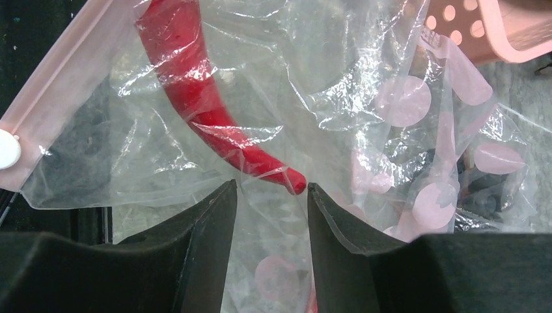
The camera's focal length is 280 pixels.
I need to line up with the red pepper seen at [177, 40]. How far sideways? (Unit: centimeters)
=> 3.4 cm to the left
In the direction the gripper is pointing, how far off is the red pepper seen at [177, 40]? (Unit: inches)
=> approx. 0.8 in
